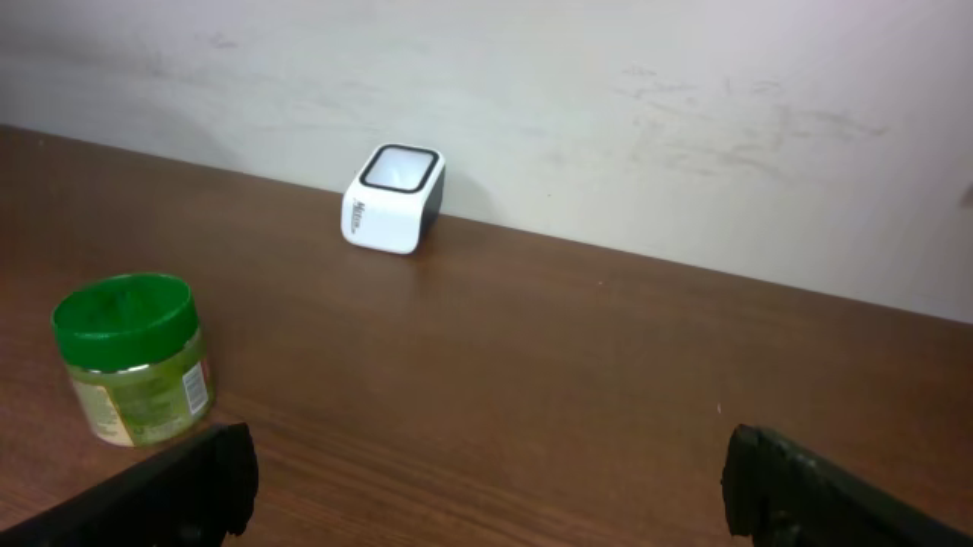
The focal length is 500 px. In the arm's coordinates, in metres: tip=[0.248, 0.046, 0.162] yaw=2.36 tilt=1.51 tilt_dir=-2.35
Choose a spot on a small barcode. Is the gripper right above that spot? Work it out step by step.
Small barcode: pixel (193, 385)
Spot straight below the gripper: below the picture
Offset right in the picture ≈ -0.162 m
Offset up in the picture ≈ 0.160 m
Picture right, in the arm's axes = (cos(yaw), sin(yaw)) = (cos(2.36), sin(2.36)) = (-0.710, 0.704)
Picture up, in the arm's axes = (-sin(yaw), cos(yaw)) = (-0.704, -0.710)
Move = offset right × picture right + offset up × picture up = -0.162 × (-0.710, 0.704) + 0.160 × (-0.704, -0.710) = (0.002, -0.228) m
Target = tip + move = (0.248, 0.046) + (0.002, -0.228) = (0.250, -0.182) m
Distance to move = √(0.002² + (-0.228)²) = 0.228 m
Lined up (within 0.02 m)? 0.228 ≥ 0.02, so no
